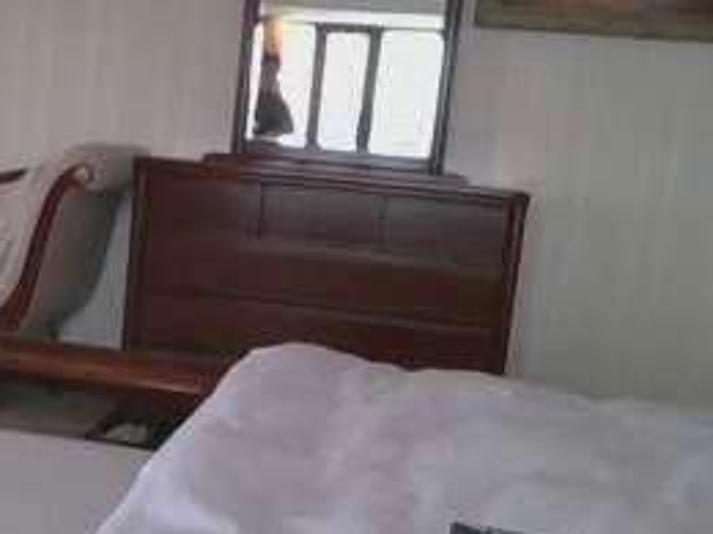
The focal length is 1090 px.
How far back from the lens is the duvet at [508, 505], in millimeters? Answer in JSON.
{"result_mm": 1123}
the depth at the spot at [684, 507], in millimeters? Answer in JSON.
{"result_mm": 1187}
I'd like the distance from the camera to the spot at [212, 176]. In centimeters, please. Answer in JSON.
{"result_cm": 324.2}
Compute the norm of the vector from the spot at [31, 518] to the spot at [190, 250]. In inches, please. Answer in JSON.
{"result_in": 76.8}
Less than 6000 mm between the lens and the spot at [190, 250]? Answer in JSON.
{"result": true}
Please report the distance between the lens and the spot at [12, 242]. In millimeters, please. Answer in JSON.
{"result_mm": 3069}
